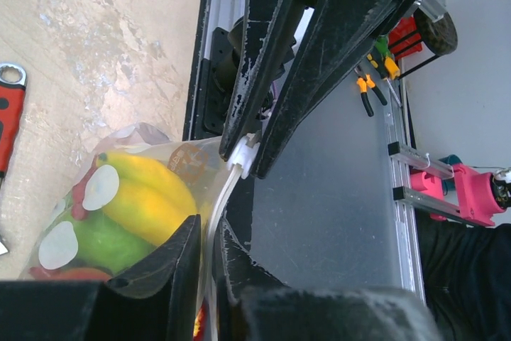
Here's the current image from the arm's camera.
With the gripper as reference, the banana seen at 149,216 sits to the left.
Along the gripper's pointing direction, the banana seen at 149,216 lies ahead of the fingertips by 0.7 inches.
